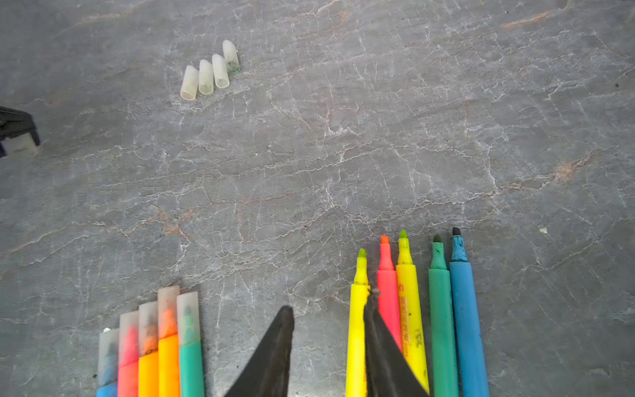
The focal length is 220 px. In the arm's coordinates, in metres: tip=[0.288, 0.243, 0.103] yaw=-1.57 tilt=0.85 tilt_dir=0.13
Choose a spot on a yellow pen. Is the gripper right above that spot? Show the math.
Yellow pen: at (360, 290)
Where the gripper would land: (340, 302)
Offset right in the picture ≈ 0.016 m
Offset up in the picture ≈ 0.009 m
Picture right, in the arm's axes = (cos(yaw), sin(yaw)) = (cos(-1.57), sin(-1.57)) = (0.001, -1.000)
Picture up, in the arm's axes = (-sin(yaw), cos(yaw)) = (1.000, 0.001)
Move = offset right * picture right + offset up * picture up = 0.016 * (0.001, -1.000) + 0.009 * (1.000, 0.001) = (0.009, -0.016) m
Goal = tip + move = (0.288, 0.243) + (0.009, -0.016) = (0.297, 0.227) m
Distance to move = sqrt(0.009^2 + (-0.016)^2) = 0.018 m
Lined up (within 0.02 m)? 0.018 < 0.02, so yes
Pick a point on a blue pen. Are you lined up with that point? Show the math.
Blue pen: at (464, 295)
Where the gripper would land: (340, 302)
Offset right in the picture ≈ 0.088 m
Offset up in the picture ≈ 0.005 m
Picture right, in the arm's axes = (cos(yaw), sin(yaw)) = (cos(-1.57), sin(-1.57)) = (0.001, -1.000)
Picture up, in the arm's axes = (-sin(yaw), cos(yaw)) = (1.000, 0.001)
Move = offset right * picture right + offset up * picture up = 0.088 * (0.001, -1.000) + 0.005 * (1.000, 0.001) = (0.005, -0.088) m
Goal = tip + move = (0.288, 0.243) + (0.005, -0.088) = (0.293, 0.155) m
Distance to move = sqrt(0.005^2 + (-0.088)^2) = 0.088 m
Lined up (within 0.02 m)? 0.088 >= 0.02, so no
